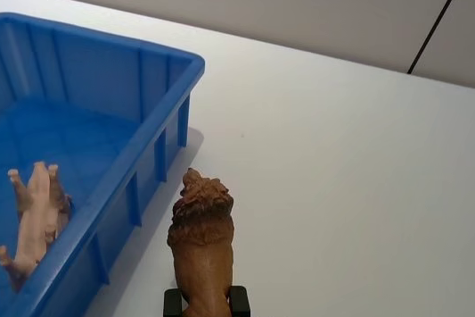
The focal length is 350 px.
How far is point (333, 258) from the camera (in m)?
0.24
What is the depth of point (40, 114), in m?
0.31
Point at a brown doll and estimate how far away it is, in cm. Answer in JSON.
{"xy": [200, 250], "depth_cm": 16.5}
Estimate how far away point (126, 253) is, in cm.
22.5
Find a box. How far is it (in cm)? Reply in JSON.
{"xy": [98, 39], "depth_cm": 27.3}
